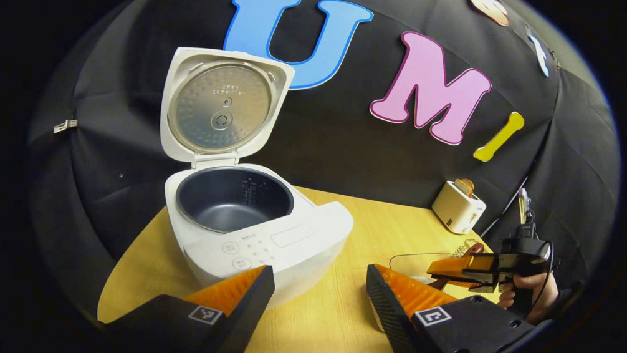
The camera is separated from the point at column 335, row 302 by 12.0 inches.
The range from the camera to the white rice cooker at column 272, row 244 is 7.6 inches.
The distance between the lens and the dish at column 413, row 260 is 17.9 inches.
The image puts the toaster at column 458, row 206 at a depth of 23.9 inches.
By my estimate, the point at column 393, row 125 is 19.7 inches from the camera.
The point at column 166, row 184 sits 11.3 inches from the camera.
